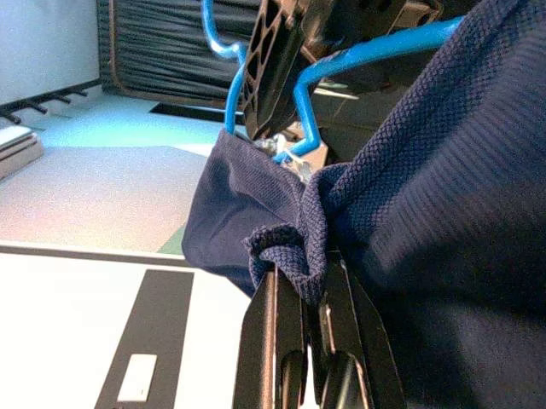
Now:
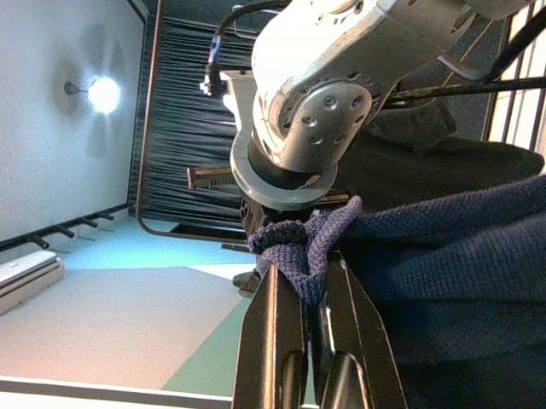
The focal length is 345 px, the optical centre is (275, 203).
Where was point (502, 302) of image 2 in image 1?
on the gripper
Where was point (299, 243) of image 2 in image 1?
on the gripper
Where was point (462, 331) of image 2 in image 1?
on the gripper
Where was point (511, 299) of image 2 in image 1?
on the gripper
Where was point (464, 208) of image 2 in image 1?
on the gripper
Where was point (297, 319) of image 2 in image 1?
on the gripper
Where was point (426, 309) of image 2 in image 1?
on the gripper
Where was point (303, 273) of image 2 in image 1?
on the gripper
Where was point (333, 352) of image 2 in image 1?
on the gripper
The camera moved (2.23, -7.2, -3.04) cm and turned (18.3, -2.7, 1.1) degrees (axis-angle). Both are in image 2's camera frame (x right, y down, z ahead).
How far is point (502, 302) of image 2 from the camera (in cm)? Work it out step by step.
In image 1: it moves with the camera, so can't triangulate
Depth by eye: about 8.2 cm
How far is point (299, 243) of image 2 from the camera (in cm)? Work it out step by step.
In image 1: it moves with the camera, so can't triangulate
Depth by eye: about 8.5 cm
